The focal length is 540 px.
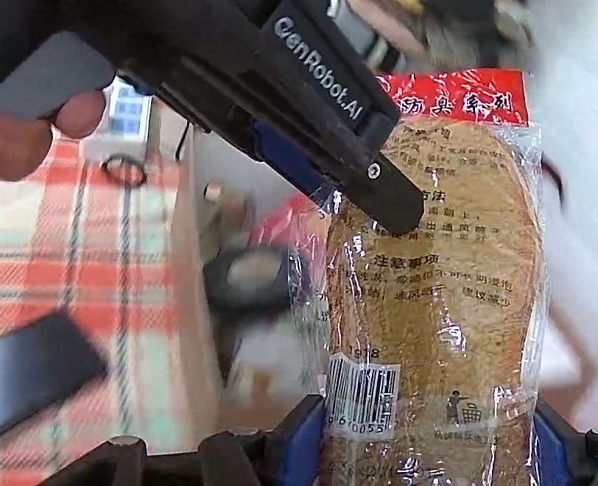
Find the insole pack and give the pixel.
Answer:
[435, 298]

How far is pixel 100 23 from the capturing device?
0.119 m

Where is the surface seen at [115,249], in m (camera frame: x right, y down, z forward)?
(-0.170, 0.005, 0.488)

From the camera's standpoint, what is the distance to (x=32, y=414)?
13.05 inches

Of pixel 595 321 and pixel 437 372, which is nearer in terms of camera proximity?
pixel 437 372

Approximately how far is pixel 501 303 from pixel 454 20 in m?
0.496

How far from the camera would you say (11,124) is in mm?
130

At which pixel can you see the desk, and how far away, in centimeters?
[8,269], 43.0 centimeters

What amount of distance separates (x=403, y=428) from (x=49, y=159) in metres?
0.554

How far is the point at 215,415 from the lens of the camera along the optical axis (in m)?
0.255

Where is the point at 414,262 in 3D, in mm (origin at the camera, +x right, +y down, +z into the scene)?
(30, 5, 142)

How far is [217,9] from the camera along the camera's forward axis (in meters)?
0.104

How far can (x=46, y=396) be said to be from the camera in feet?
1.134

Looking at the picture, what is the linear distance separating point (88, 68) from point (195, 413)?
0.244 metres

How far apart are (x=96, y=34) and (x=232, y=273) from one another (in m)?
0.272

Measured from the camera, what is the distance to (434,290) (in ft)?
0.450

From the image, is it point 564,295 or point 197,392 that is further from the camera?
point 564,295

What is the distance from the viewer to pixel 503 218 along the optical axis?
0.481 ft

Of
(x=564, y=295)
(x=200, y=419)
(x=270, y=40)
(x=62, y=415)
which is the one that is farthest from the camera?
(x=564, y=295)
